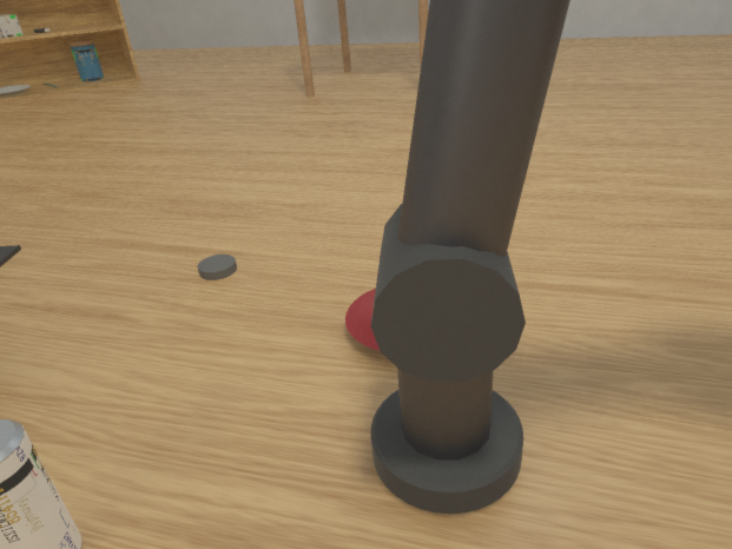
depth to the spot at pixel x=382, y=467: 48.7 centimeters
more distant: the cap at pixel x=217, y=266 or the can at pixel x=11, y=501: The cap
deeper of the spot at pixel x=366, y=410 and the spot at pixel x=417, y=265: The spot at pixel x=366, y=410
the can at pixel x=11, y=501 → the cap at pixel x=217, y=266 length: 47.5 centimeters
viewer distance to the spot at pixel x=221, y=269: 83.9 centimeters
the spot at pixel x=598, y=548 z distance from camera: 43.4 centimeters
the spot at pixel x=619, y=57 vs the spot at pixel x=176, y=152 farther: The spot at pixel x=619, y=57
